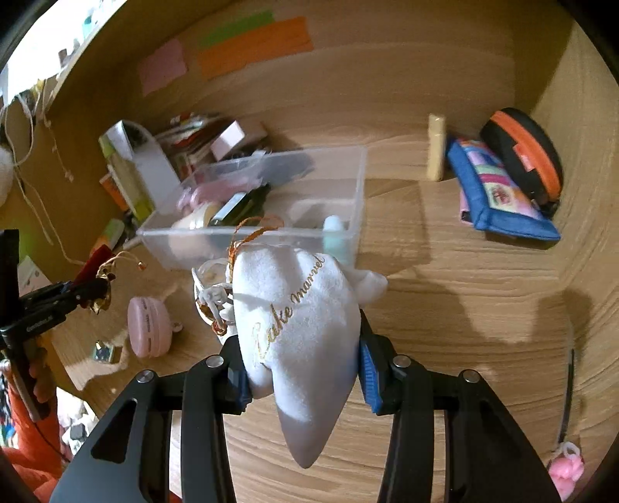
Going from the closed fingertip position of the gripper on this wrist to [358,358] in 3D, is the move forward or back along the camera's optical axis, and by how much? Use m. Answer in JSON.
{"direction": "back", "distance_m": 0.038}

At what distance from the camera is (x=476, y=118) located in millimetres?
248

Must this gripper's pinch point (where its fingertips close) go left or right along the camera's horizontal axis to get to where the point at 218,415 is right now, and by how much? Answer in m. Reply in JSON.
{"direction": "left", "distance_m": 0.027}

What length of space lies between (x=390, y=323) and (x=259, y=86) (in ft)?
1.284

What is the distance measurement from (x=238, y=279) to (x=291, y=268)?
23 mm

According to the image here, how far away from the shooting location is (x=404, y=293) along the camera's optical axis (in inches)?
7.90

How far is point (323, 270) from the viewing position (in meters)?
0.107

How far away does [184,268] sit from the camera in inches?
11.02

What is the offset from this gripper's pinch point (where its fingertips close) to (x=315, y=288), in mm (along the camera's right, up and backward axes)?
(3, 24, 31)

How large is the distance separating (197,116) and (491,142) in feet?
1.502

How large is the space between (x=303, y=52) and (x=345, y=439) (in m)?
0.452

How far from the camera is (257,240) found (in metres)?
0.190

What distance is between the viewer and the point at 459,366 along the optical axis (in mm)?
142

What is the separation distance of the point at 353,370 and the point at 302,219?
0.779 feet

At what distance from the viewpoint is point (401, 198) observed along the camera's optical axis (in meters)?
0.297

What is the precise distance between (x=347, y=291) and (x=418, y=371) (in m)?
0.047

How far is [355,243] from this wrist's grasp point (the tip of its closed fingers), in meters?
0.080

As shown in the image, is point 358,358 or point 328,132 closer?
point 358,358

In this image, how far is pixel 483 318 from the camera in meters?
0.161

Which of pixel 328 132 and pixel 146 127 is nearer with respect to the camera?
pixel 328 132

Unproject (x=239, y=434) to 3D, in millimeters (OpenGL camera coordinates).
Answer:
(-51, -135, -141)

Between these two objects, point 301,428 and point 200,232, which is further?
point 200,232

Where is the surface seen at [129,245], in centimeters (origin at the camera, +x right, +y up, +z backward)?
(-33.1, 2.3, -35.9)

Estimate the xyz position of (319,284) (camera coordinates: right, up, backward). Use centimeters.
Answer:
(0.6, -1.1, -10.1)

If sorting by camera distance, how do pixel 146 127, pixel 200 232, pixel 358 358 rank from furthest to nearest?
1. pixel 146 127
2. pixel 200 232
3. pixel 358 358

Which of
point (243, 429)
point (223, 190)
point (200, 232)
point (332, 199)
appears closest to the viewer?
point (243, 429)

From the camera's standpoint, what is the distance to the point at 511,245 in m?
0.201
